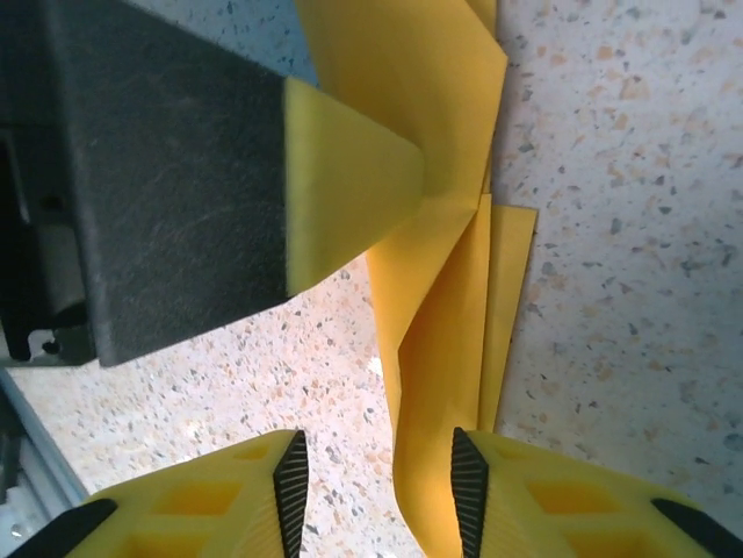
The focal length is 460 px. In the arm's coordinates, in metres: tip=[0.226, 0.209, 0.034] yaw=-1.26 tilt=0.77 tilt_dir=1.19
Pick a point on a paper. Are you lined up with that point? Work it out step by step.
Paper: pixel (419, 66)
Spot straight below the gripper: (439, 422)
Offset right in the picture: about -0.004 m
Offset up in the picture: about 0.089 m
Picture right, in the arm's axes = (cos(yaw), sin(yaw)) = (cos(-1.26), sin(-1.26)) = (0.306, -0.952)
Picture up, in the arm's axes = (-sin(yaw), cos(yaw)) = (0.952, 0.306)
Move = offset right * picture right + offset up * picture up = -0.004 * (0.306, -0.952) + 0.089 * (0.952, 0.306) = (0.084, 0.031) m
Target = tip + move = (0.226, 0.209) + (0.084, 0.031) = (0.310, 0.240) m
Distance to move = sqrt(0.084^2 + 0.031^2) = 0.090 m
Lined up (within 0.02 m)? 0.090 >= 0.02, so no
